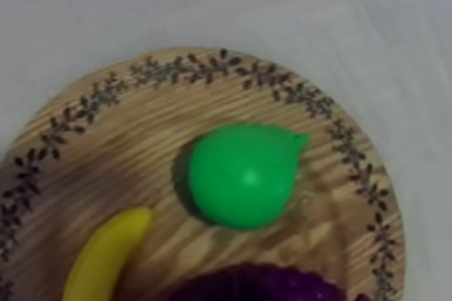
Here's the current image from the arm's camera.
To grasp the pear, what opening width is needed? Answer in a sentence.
I'd estimate 7 centimetres.

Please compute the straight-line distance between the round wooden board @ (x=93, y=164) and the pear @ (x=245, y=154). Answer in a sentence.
It's about 11 centimetres.

